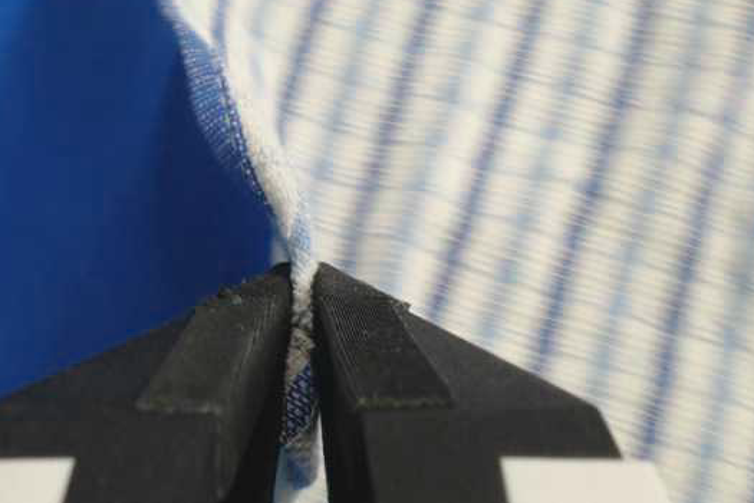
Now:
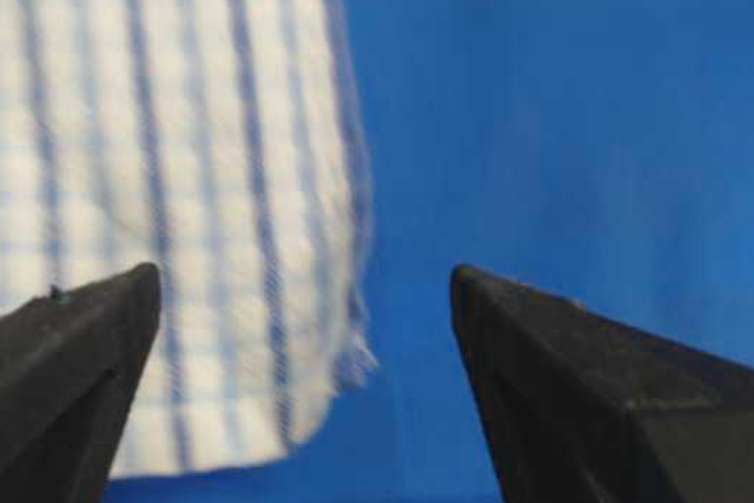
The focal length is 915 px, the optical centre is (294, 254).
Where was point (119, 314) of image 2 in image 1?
on the gripper
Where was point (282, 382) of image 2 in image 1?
out of view
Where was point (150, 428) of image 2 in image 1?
out of view
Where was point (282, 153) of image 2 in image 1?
out of view
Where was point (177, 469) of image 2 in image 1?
out of view
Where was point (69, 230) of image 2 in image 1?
out of view
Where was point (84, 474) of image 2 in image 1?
on the gripper
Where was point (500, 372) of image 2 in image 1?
on the gripper
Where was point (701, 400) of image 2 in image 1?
on the gripper
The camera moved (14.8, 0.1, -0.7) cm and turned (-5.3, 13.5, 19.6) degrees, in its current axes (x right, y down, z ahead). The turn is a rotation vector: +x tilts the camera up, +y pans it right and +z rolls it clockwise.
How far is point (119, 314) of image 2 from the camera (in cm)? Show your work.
Same point in image 1: it moves with the camera, so can't triangulate
Estimated depth: about 14.1 cm
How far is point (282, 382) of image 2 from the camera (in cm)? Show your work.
Same point in image 1: out of view, so can't triangulate
Estimated depth: about 23.6 cm
